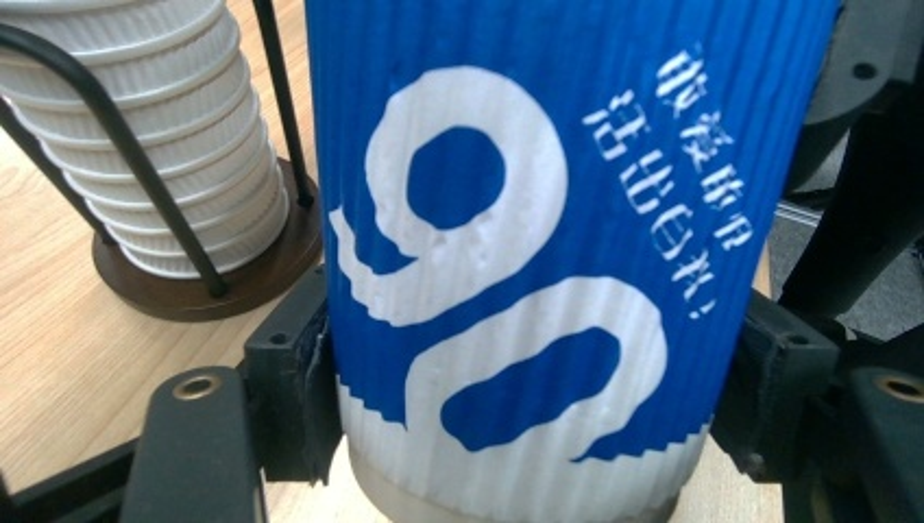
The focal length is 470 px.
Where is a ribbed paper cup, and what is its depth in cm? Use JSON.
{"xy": [556, 136], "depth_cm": 4.4}
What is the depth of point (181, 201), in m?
0.18
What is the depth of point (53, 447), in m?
0.18
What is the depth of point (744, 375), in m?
0.07
